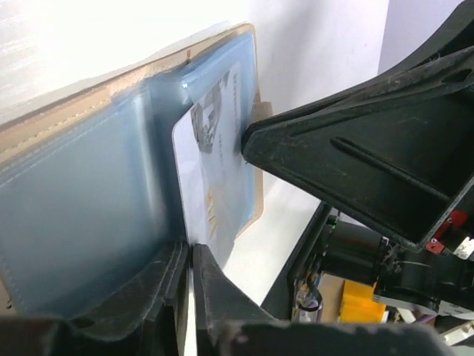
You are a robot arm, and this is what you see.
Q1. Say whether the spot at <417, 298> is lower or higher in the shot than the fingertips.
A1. lower

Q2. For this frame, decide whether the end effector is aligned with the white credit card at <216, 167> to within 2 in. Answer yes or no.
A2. yes

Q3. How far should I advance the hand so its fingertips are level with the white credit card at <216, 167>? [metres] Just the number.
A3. 0.026

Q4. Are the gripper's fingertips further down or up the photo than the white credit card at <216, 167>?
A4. down

